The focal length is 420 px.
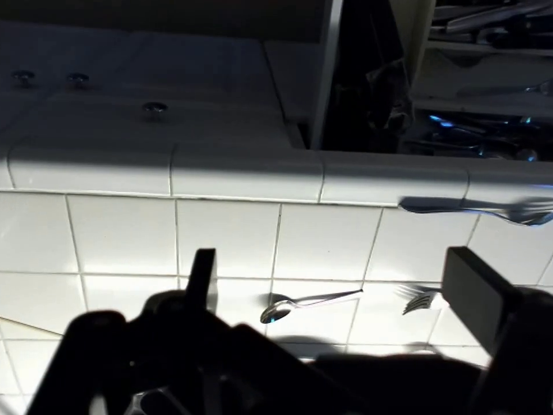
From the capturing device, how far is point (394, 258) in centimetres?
49.7

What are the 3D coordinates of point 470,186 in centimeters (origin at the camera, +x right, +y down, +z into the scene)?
(20.2, -2.2, 45.4)

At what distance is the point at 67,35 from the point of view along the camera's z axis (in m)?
0.989

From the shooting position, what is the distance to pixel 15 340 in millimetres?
527

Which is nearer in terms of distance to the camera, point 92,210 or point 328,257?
point 92,210

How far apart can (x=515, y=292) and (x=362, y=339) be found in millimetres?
458

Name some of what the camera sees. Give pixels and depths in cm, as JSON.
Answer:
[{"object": "inner fork", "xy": [422, 301], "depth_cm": 53.5}, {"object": "outer fork", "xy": [526, 220], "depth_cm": 48.3}]

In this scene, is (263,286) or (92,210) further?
(263,286)

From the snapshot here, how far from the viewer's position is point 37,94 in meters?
0.585

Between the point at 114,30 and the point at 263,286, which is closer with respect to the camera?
the point at 263,286

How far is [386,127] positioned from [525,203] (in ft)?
0.639

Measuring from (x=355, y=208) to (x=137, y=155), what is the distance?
0.773 feet

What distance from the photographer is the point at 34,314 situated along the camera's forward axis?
19.91 inches

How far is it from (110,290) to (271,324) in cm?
20.3

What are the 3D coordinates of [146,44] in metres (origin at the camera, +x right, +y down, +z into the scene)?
(-0.314, -0.392, 1.001)

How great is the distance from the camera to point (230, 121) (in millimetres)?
569

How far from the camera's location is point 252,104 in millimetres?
651

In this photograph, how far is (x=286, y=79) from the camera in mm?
818
